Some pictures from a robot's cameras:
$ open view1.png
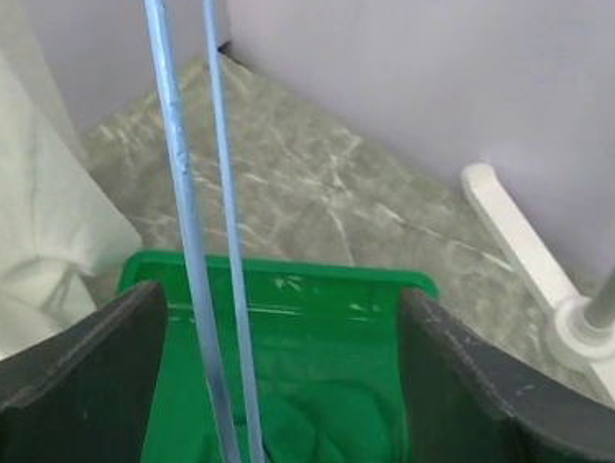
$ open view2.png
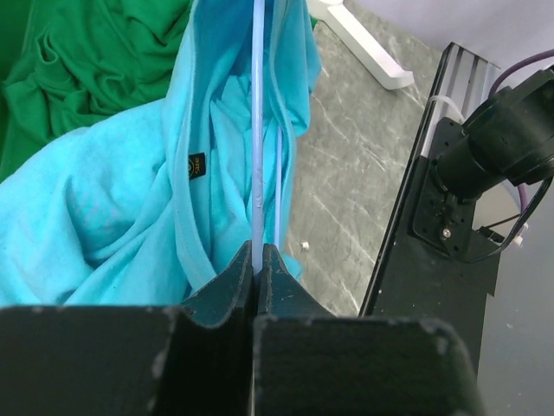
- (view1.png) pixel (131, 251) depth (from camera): 50.8 centimetres
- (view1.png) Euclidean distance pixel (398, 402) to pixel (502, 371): 41.8 centimetres
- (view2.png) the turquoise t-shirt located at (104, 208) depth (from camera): 22.2 centimetres
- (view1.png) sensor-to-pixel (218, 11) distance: 72.0 centimetres
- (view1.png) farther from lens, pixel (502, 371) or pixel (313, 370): pixel (313, 370)
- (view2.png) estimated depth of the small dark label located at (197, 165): 21.5 centimetres
